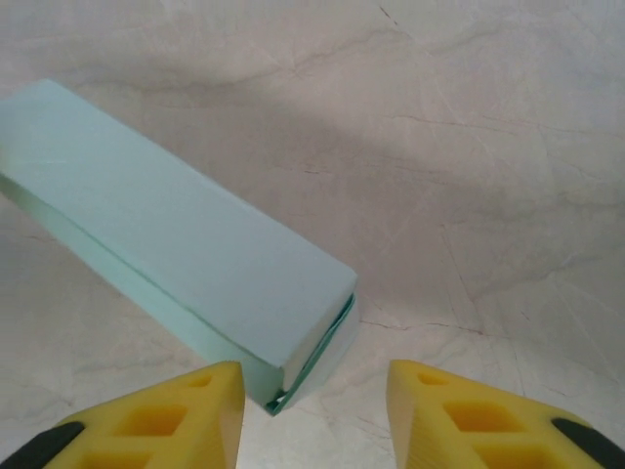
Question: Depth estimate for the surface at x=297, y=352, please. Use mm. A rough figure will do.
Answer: 108

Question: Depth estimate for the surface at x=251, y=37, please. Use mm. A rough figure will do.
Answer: 259

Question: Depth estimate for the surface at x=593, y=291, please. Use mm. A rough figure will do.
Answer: 186

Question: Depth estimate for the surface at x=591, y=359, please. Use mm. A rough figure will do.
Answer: 180

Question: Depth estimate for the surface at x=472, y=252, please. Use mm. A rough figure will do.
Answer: 201

